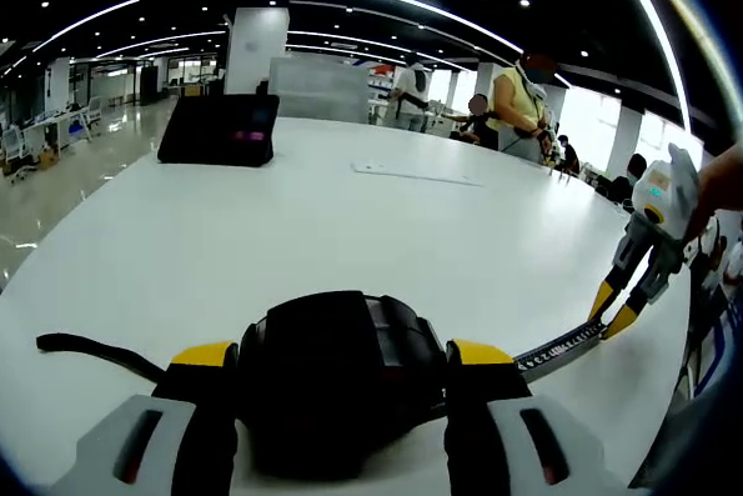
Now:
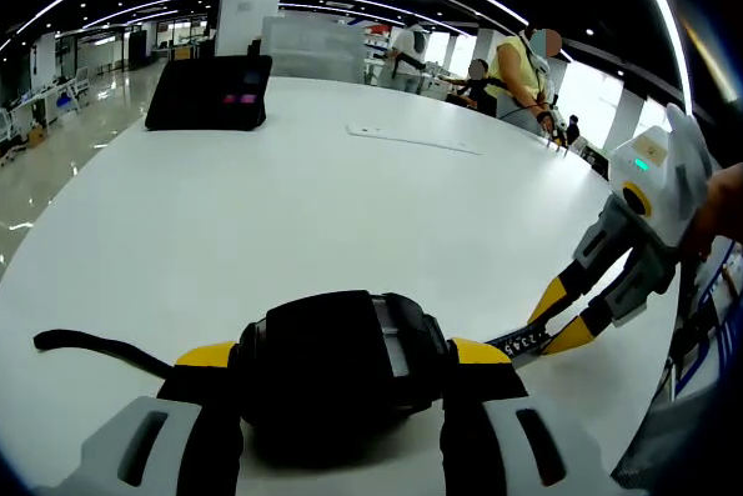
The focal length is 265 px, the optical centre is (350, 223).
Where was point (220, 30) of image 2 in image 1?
[229, 70]
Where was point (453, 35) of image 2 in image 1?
[455, 72]
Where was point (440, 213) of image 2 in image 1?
[443, 241]
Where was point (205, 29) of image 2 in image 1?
[214, 68]
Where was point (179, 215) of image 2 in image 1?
[188, 241]
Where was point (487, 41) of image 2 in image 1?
[487, 75]
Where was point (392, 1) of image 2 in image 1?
[394, 41]
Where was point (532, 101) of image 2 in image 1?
[533, 129]
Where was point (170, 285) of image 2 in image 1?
[176, 304]
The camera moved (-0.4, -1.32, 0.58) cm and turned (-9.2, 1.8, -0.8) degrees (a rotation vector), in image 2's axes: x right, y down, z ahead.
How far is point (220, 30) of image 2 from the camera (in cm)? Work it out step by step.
In image 1: (229, 70)
Lens distortion: too large to triangulate
Depth ≈ 355.6 cm
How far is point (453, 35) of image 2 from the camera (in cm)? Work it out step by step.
In image 1: (455, 72)
Lens distortion: too large to triangulate
Depth ≈ 534.0 cm
